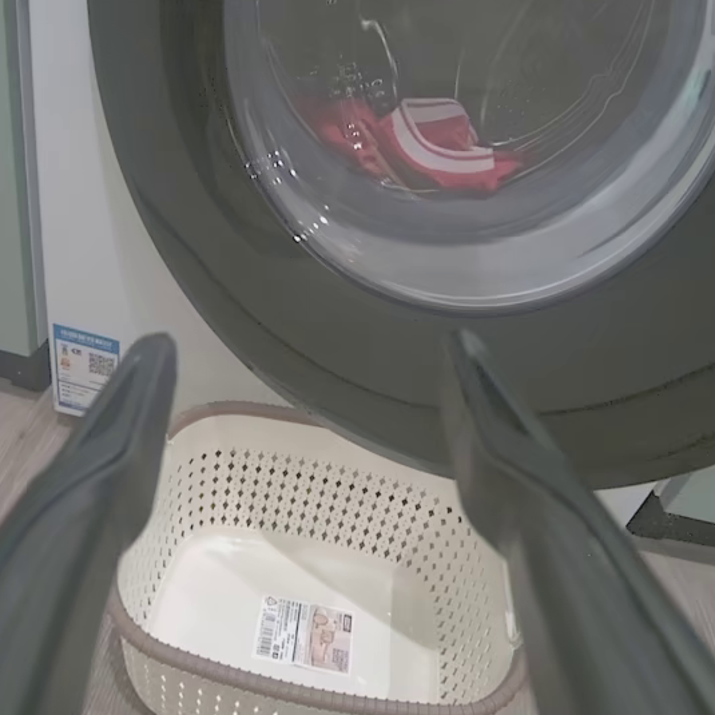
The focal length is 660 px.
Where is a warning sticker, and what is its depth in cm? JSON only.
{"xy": [300, 628], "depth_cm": 60.2}
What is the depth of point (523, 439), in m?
0.082
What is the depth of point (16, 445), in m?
0.726
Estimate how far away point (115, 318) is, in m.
0.641
